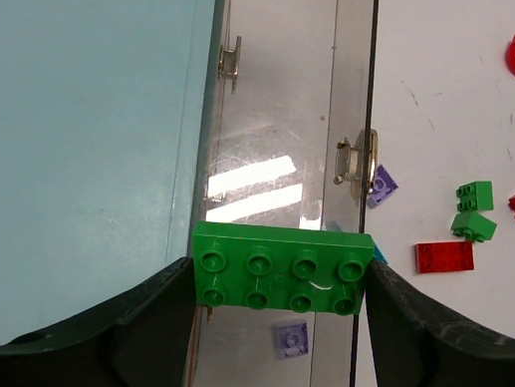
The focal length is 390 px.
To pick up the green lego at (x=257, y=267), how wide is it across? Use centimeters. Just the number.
3.1
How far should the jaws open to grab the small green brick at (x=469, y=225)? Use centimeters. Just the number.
2.8
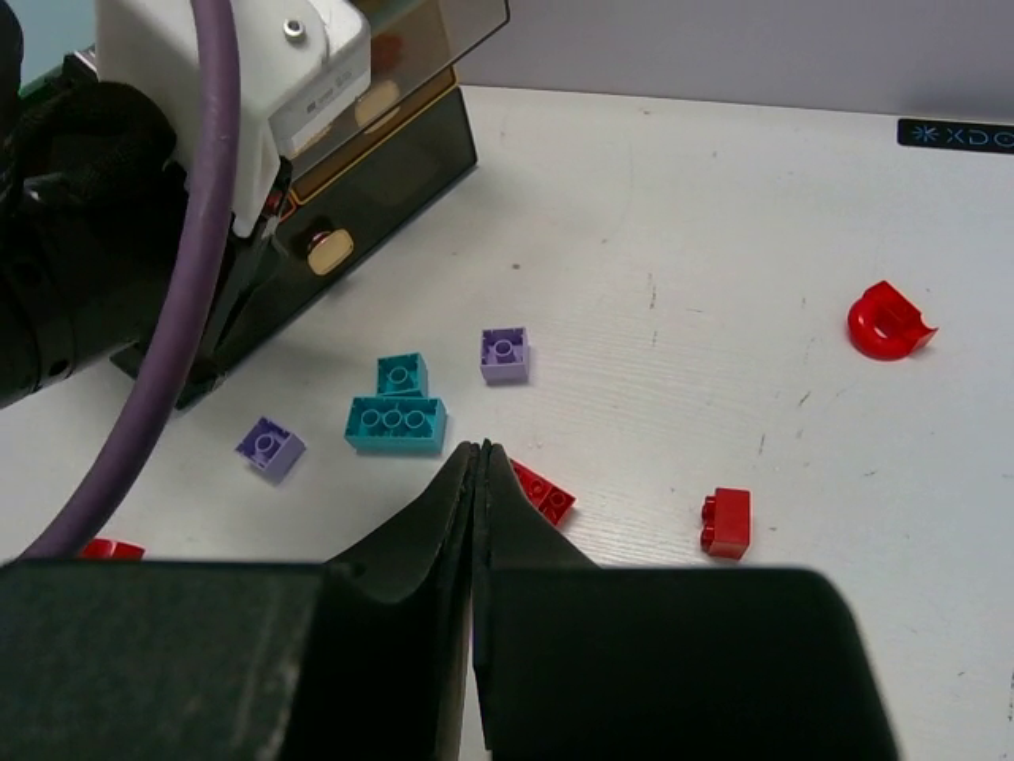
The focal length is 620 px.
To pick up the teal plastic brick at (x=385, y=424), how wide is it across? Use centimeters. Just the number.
3.7
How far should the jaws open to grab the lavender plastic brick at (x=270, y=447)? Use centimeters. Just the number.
3.8
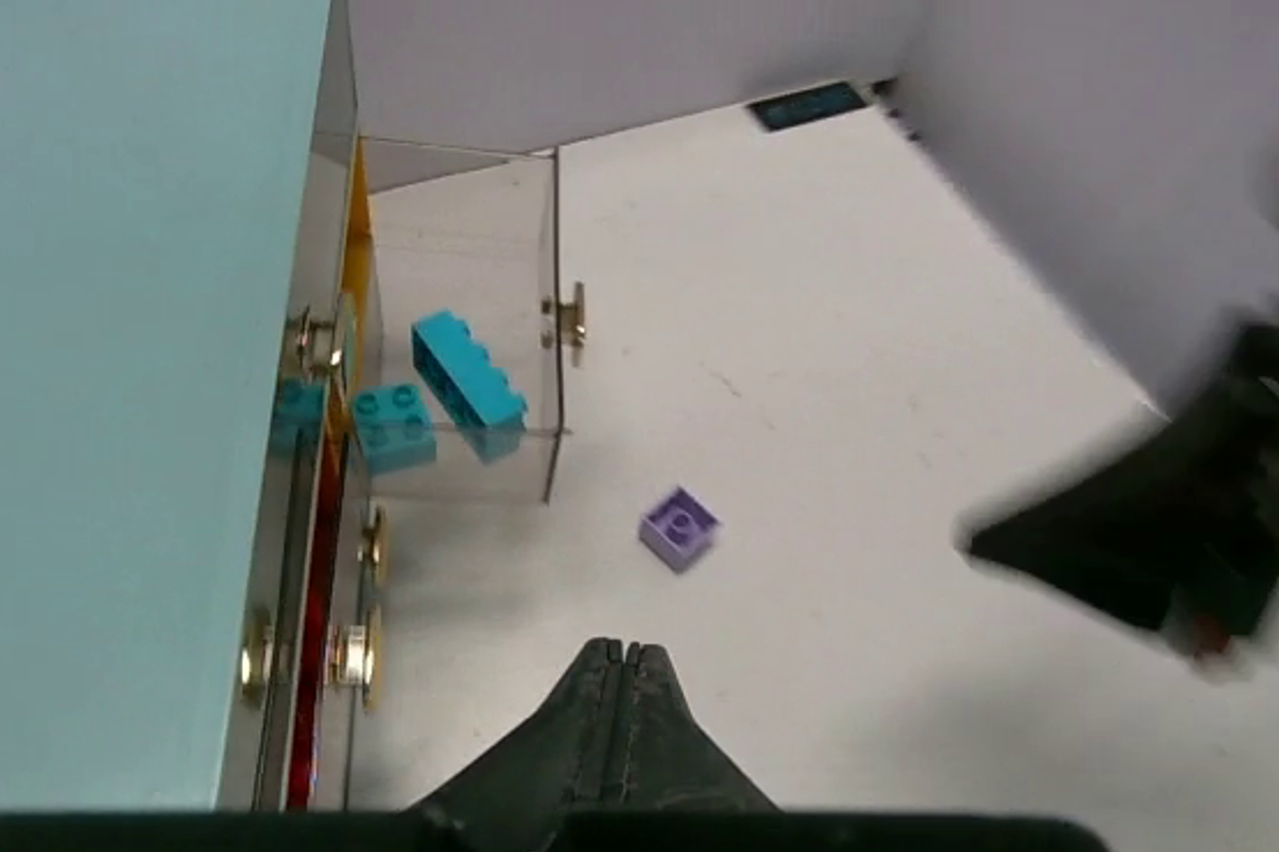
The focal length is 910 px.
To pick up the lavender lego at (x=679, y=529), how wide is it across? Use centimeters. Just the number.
3.8
